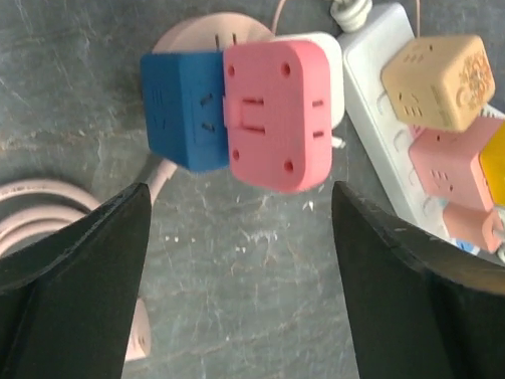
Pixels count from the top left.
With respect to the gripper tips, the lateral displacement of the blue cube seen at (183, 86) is 3 cm left.
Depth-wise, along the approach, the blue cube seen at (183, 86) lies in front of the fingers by 7 cm.
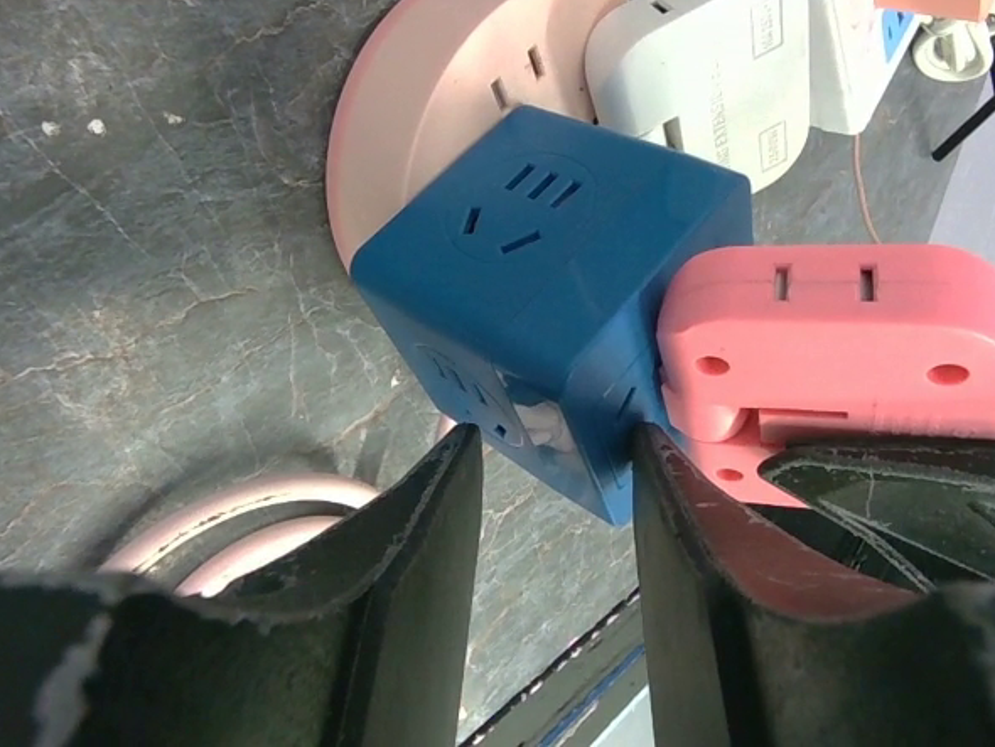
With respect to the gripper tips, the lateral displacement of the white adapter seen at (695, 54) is 4 cm right.
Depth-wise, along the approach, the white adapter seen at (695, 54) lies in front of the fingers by 9 cm.
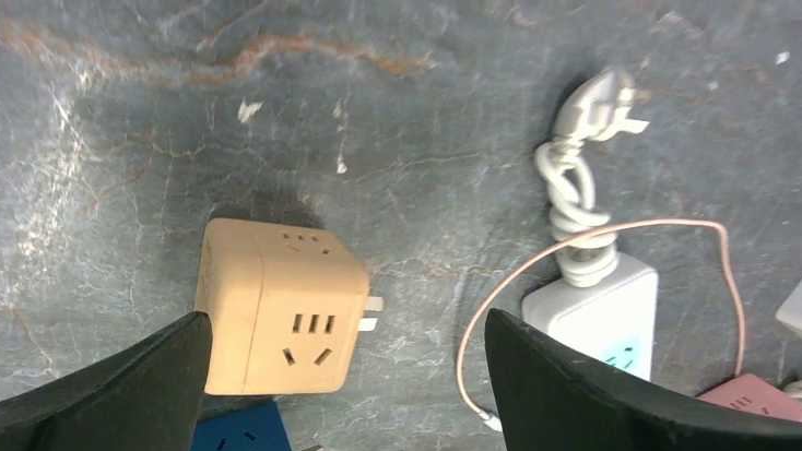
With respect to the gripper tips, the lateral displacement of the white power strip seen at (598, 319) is 15 cm right.
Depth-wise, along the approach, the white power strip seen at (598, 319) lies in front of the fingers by 7 cm.
